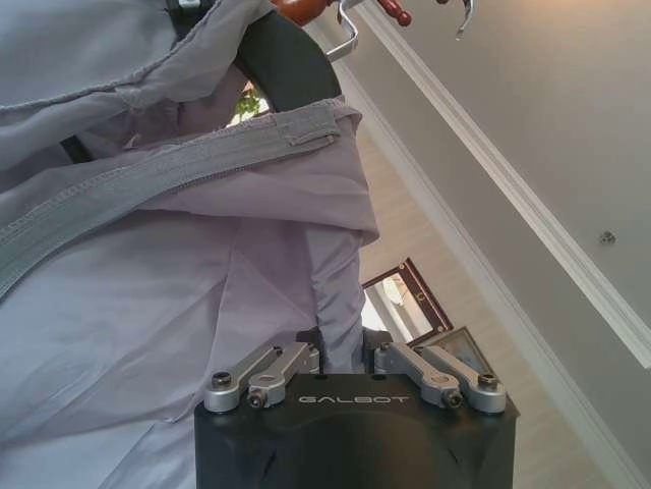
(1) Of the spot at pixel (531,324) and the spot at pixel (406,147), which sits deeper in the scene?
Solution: spot at pixel (406,147)
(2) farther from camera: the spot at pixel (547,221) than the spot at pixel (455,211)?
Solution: No.
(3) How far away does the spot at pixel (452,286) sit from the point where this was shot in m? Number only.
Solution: 3.71
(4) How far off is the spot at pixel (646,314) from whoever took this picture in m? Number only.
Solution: 2.39
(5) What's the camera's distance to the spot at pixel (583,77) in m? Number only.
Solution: 2.03
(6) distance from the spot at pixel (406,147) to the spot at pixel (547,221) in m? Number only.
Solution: 1.82
